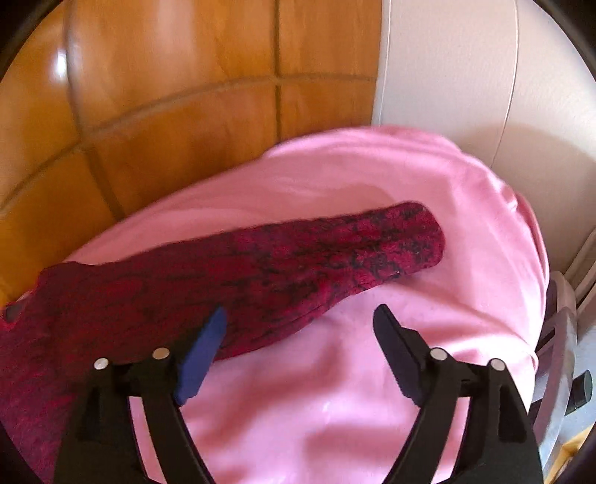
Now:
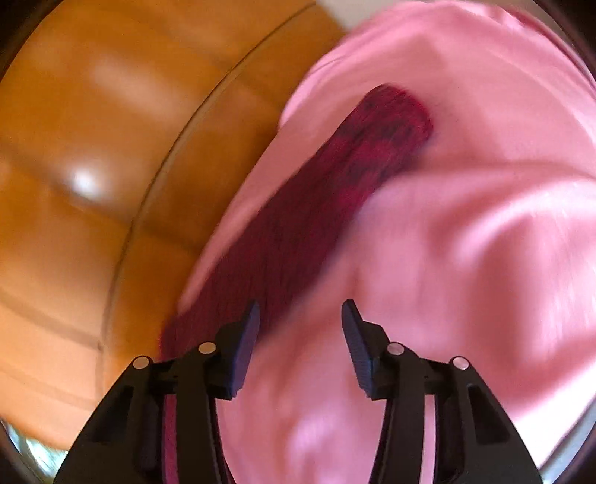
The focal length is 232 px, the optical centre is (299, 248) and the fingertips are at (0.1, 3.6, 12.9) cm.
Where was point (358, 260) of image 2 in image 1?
[339, 335]
